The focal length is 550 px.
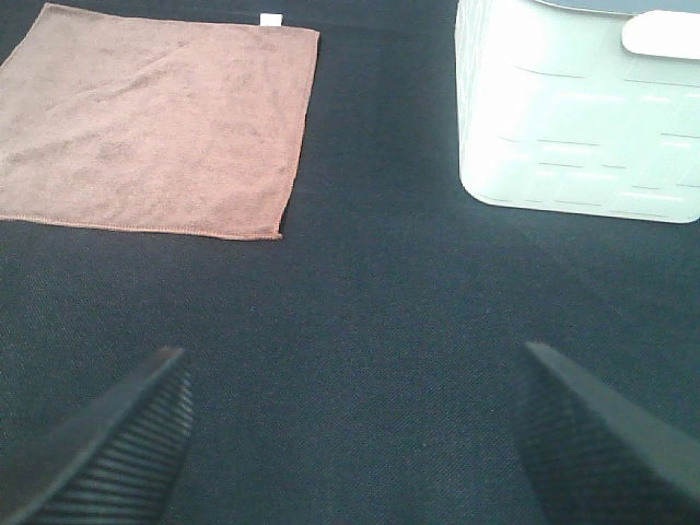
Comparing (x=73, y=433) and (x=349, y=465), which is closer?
(x=73, y=433)

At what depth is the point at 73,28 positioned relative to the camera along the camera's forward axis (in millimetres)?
597

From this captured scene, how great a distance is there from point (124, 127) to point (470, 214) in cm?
32.9

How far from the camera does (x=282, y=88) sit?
0.549m

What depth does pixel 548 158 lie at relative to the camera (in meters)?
0.406

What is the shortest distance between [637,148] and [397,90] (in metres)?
0.240

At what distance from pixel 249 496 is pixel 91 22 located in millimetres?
533

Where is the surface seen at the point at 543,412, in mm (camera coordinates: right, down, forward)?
(37, 32, 106)

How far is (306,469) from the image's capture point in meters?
0.328

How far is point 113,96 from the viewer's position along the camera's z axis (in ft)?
1.759

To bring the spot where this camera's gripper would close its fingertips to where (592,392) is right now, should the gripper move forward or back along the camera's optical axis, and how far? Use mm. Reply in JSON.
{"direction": "back", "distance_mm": 26}

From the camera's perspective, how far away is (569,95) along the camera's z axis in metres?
0.360

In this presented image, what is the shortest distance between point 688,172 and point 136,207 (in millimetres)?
425

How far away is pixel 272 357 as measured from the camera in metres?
0.371

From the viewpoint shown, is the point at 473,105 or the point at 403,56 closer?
the point at 473,105

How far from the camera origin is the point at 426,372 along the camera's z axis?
368mm

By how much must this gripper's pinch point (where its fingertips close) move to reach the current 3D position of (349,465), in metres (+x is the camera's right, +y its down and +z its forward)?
(-0.001, 0.102, 0.210)

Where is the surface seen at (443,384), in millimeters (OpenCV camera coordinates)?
(62, 93, 363)

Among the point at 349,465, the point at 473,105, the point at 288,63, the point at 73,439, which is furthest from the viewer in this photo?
the point at 288,63

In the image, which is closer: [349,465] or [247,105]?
[349,465]

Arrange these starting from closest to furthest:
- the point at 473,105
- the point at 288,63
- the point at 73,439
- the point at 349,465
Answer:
the point at 73,439
the point at 349,465
the point at 473,105
the point at 288,63

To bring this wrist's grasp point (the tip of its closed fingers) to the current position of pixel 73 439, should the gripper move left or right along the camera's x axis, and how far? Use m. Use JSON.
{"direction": "left", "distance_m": 0.041}

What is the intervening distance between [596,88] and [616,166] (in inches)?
3.05

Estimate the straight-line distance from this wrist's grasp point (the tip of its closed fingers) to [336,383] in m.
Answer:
0.248

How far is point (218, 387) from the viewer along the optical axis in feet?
1.170

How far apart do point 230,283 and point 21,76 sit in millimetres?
341

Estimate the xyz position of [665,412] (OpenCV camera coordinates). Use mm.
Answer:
(204, 110, 358)
